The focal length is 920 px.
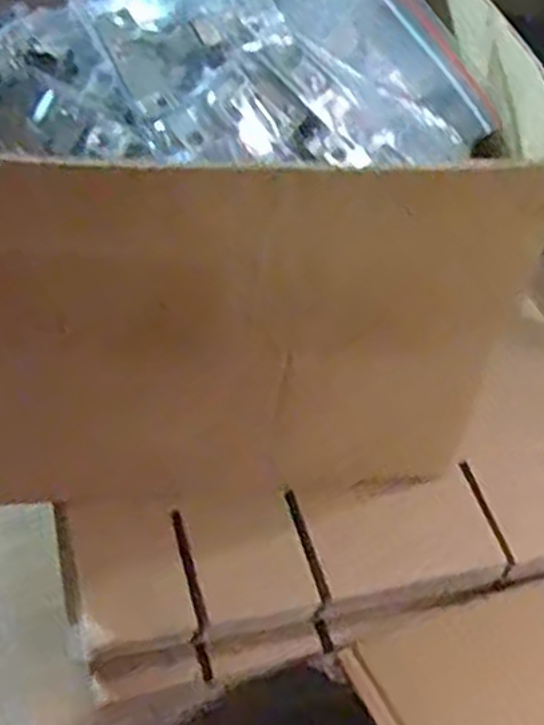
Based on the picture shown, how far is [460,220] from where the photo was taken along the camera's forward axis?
43.8 centimetres

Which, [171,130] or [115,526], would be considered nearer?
[171,130]

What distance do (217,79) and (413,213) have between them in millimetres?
111

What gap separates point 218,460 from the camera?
21.35 inches

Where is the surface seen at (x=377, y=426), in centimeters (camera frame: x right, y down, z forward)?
(6.2, 3.7, 54.1)

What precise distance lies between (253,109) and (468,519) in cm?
28.8

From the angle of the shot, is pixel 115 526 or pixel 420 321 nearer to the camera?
pixel 420 321

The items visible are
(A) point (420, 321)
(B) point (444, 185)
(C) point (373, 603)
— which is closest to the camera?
(B) point (444, 185)

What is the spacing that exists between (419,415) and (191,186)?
0.730 feet

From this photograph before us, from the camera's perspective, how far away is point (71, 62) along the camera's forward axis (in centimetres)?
47.4

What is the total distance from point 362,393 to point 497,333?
3.23 inches

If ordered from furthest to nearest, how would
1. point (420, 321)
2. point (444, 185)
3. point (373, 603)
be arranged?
point (373, 603)
point (420, 321)
point (444, 185)

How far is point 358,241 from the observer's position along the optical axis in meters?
0.435

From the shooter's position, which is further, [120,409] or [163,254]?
[120,409]

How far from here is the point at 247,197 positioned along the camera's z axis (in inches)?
15.52

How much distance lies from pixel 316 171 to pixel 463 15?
227mm

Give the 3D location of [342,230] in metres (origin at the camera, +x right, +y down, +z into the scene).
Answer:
(0.033, -0.062, 0.427)

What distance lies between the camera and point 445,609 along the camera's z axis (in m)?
0.561

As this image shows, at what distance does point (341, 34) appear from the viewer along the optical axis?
51.8cm

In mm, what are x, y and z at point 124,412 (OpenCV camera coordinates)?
(-81, 27, 508)

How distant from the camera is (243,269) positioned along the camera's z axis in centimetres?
43.7

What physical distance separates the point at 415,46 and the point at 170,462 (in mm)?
279

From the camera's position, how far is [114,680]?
0.512 m
